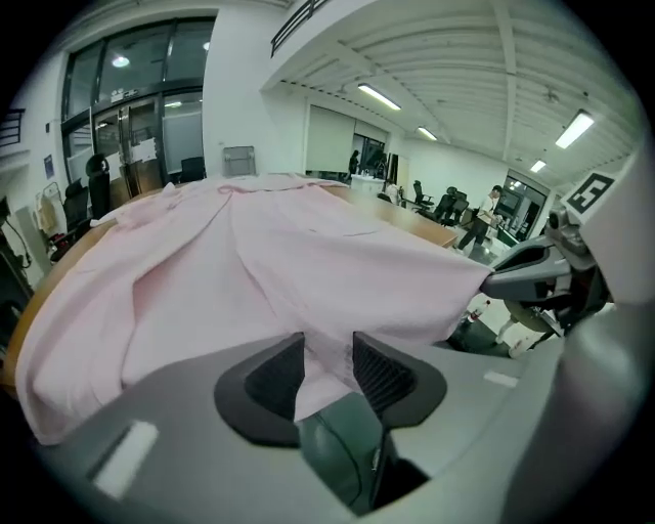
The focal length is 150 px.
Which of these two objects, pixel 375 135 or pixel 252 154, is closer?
pixel 252 154

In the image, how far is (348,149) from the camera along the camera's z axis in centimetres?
425.5

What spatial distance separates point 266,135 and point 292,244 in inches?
156.70

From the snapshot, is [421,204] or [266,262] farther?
[421,204]

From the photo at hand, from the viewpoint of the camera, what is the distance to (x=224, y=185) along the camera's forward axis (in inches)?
14.59

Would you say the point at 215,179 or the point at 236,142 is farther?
the point at 236,142

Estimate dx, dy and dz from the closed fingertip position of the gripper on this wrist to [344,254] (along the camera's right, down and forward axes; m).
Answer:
(0.013, -0.059, 0.060)

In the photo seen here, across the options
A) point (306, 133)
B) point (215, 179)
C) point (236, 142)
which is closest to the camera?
point (215, 179)

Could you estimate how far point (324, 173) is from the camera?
4.34m

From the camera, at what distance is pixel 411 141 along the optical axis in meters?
4.61

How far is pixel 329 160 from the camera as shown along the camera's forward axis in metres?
4.12

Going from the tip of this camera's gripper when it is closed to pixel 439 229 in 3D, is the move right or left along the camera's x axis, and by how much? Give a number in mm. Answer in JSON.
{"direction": "right", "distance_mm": 280}

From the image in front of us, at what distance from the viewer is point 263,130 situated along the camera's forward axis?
2.67 m

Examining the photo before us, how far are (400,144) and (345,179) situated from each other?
2930 mm

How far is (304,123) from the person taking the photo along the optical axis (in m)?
3.05

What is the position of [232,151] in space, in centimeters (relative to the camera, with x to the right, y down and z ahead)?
(-193.1, -223.5, 255.2)

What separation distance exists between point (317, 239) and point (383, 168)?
20.111 ft

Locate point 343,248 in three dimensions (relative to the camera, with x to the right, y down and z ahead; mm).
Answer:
(20, -12, 173)

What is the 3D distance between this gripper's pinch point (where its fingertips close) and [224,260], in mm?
134

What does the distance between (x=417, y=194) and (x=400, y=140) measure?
2536mm

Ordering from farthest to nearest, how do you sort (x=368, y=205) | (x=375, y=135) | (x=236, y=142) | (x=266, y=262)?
(x=375, y=135) > (x=236, y=142) > (x=368, y=205) > (x=266, y=262)

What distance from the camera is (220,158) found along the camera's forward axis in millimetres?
2512

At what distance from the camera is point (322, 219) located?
25.1 centimetres

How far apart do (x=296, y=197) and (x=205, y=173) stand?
143.10 inches

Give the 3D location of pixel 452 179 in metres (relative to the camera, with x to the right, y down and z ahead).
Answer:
(4.372, -2.731, 4.064)

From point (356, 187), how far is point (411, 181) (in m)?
2.99
